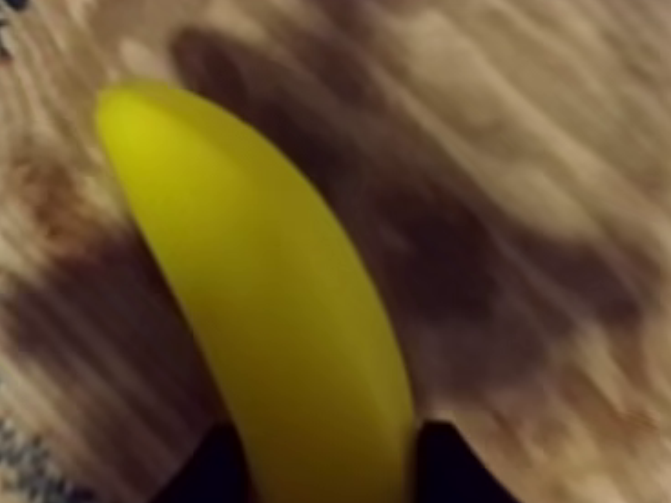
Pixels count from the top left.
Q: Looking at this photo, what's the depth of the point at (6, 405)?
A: 6.5 in
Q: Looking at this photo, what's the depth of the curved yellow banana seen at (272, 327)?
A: 4.5 in
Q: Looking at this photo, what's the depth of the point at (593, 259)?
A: 6.6 in
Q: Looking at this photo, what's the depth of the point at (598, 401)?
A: 7.0 in
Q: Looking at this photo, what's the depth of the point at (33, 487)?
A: 6.7 in
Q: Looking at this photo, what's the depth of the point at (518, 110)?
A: 6.2 in
